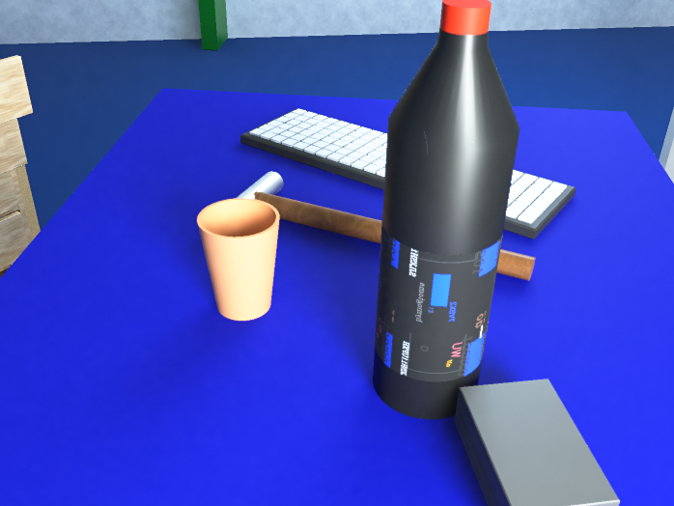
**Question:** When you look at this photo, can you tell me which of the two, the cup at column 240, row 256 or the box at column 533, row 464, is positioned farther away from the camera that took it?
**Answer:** the cup

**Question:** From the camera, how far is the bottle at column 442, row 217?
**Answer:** roughly 0.479 meters

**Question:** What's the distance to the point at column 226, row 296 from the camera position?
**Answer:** roughly 0.665 meters

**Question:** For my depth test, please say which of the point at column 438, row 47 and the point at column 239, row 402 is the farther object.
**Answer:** the point at column 239, row 402

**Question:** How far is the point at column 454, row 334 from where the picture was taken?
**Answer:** roughly 0.532 meters

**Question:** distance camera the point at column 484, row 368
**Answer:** roughly 0.629 meters

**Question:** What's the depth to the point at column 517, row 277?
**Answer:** roughly 0.741 meters

